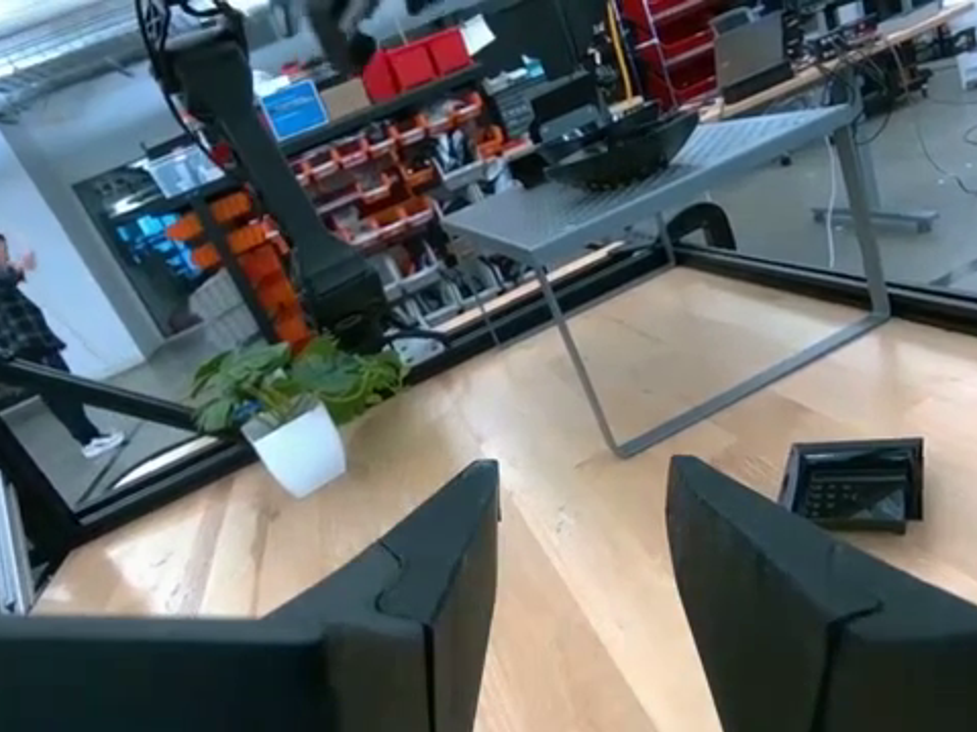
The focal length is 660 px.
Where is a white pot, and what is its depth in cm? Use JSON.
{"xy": [298, 449], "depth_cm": 56.1}
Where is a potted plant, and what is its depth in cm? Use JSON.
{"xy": [276, 394], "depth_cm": 55.3}
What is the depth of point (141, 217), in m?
4.691
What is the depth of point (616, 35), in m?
3.808
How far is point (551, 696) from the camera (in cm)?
29.4
